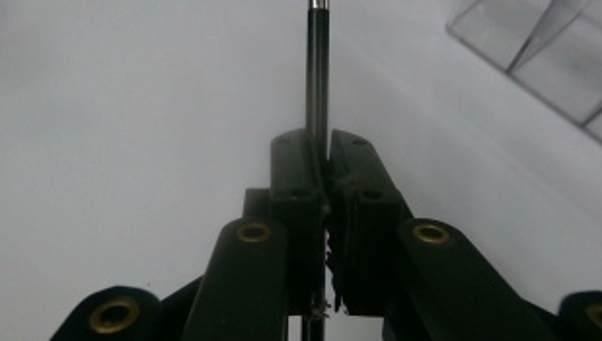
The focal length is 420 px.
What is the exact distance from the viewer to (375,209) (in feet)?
0.25

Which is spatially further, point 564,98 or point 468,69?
point 468,69

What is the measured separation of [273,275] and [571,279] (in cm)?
16.9

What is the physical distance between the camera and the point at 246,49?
23.7 cm

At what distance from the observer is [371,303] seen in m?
0.08

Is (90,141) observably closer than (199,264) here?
No

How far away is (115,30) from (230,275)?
0.24 metres

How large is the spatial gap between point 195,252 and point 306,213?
0.13 meters

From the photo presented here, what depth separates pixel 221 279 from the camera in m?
0.06

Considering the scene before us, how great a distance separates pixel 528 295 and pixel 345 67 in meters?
0.14

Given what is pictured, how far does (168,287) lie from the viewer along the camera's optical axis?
19.3cm

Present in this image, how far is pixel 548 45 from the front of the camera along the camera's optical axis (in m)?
0.19

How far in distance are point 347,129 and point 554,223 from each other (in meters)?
0.10

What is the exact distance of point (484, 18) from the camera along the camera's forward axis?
0.684ft

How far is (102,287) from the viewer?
0.20 metres

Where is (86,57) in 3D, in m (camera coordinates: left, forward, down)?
(0.129, 0.244, -0.068)

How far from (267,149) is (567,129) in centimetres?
14.4

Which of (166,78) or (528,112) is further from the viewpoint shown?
(166,78)

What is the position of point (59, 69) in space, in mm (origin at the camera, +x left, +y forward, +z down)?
(145, 242, -61)

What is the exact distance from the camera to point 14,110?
0.766 feet

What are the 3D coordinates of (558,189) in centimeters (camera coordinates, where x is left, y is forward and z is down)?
(-11.5, 19.7, 0.9)
